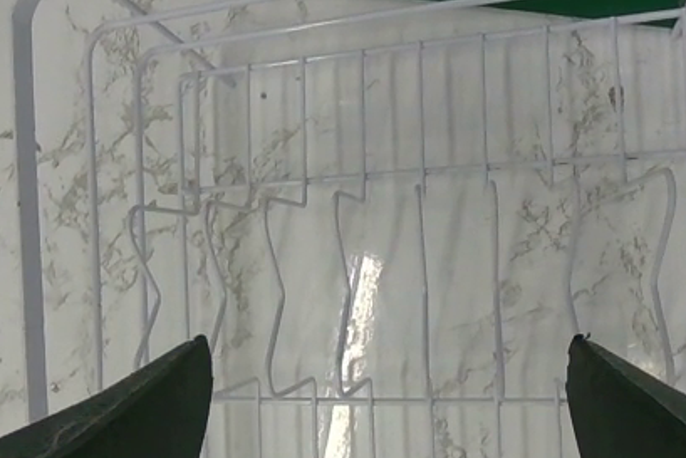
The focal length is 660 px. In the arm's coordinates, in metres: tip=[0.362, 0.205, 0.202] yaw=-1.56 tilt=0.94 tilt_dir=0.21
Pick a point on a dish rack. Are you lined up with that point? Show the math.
Dish rack: pixel (389, 197)
Spot straight below the gripper: (491, 326)
Offset right in the image ~ -0.051 m
Offset up in the image ~ 0.067 m
Image right, in the arm's axes = (cos(yaw), sin(yaw)) = (cos(-1.56), sin(-1.56)) = (0.011, -1.000)
Image up, in the arm's axes = (-sin(yaw), cos(yaw)) = (1.000, 0.011)
Move = offset right * image right + offset up * image up = -0.051 * (0.011, -1.000) + 0.067 * (1.000, 0.011) = (0.066, 0.052) m
New position = tip + move = (0.362, 0.205) + (0.066, 0.052) = (0.428, 0.257) m
Length of the move = sqrt(0.066**2 + 0.052**2) = 0.084 m
Lined up (within 0.02 m)? 0.084 >= 0.02, so no
